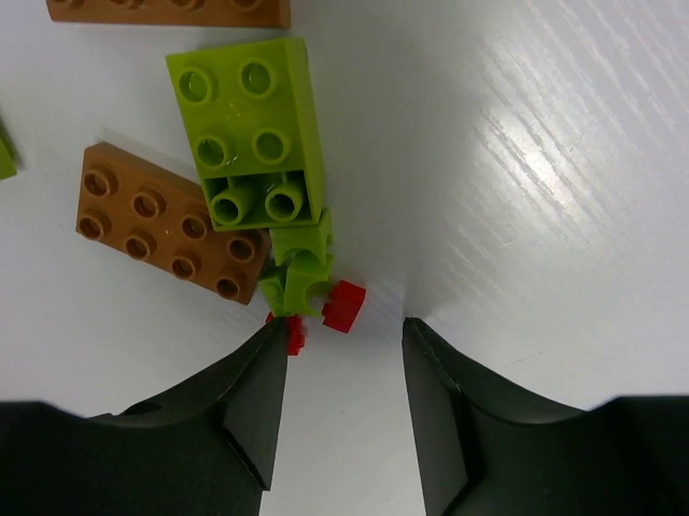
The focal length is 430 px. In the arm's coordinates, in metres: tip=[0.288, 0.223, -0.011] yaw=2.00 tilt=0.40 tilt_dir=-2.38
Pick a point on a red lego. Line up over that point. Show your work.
Red lego: at (340, 312)
Where the gripper would land: (344, 324)
Gap right in the image ~ -0.001 m
Gap up in the image ~ 0.005 m
Image right, in the arm's axes = (cos(yaw), sin(yaw)) = (cos(2.00), sin(2.00)) = (-0.416, 0.909)
Image up, in the arm's axes = (-sin(yaw), cos(yaw)) = (-0.909, -0.416)
Move = gap right * image right + gap up * image up = -0.001 * (-0.416, 0.909) + 0.005 * (-0.909, -0.416) = (-0.004, -0.003) m
Target = tip + move = (0.288, 0.223) + (-0.004, -0.003) = (0.284, 0.220) m
Length of the move = sqrt((-0.004)**2 + (-0.003)**2) = 0.005 m
Lined up to begin with (within 0.02 m)? 0.005 < 0.02, so yes
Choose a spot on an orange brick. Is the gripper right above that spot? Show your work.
Orange brick: at (142, 210)
Where the gripper would land: (344, 324)
Gap right in the image ~ -0.064 m
Gap up in the image ~ 0.041 m
Image right, in the arm's axes = (cos(yaw), sin(yaw)) = (cos(2.00), sin(2.00)) = (-0.416, 0.909)
Image up, in the arm's axes = (-sin(yaw), cos(yaw)) = (-0.909, -0.416)
Move = gap right * image right + gap up * image up = -0.064 * (-0.416, 0.909) + 0.041 * (-0.909, -0.416) = (-0.011, -0.075) m
Target = tip + move = (0.288, 0.223) + (-0.011, -0.075) = (0.277, 0.148) m
Length of the move = sqrt((-0.011)**2 + (-0.075)**2) = 0.076 m
Lined up (within 0.02 m)? 0.076 >= 0.02, so no
